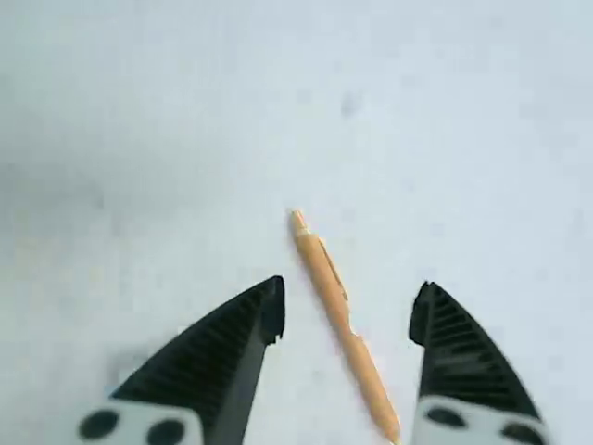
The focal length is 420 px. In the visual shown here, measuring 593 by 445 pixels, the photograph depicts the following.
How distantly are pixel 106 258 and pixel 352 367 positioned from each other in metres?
0.16

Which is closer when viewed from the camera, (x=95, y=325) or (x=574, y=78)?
(x=95, y=325)

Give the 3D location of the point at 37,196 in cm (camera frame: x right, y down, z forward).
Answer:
(-13.7, -1.4, 21.5)

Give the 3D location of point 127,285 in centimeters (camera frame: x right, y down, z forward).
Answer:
(-9.5, 3.3, 22.5)

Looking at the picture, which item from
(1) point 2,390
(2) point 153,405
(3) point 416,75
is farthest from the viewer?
(3) point 416,75

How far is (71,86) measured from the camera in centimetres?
22.7

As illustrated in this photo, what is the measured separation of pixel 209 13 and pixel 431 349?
0.789 feet

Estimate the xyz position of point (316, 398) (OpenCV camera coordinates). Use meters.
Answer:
(0.007, 0.106, 0.254)

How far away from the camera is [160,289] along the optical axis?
0.23 metres

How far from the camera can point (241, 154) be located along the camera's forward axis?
252 mm

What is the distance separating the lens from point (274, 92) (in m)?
0.26

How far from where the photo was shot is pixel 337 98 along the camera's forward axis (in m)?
0.28

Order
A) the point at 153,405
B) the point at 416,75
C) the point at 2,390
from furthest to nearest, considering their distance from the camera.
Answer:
the point at 416,75 > the point at 2,390 > the point at 153,405

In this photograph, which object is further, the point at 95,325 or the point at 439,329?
the point at 95,325

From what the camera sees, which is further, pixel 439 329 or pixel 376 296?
pixel 376 296

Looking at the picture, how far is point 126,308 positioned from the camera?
0.22 metres

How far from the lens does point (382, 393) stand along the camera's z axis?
0.26m

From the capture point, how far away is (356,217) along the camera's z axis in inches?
10.70

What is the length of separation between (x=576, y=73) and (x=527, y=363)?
240 mm

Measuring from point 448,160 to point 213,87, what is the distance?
169 mm

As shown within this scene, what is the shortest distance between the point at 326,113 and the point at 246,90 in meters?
0.05

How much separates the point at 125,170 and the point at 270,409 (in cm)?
15.9

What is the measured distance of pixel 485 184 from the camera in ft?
1.01
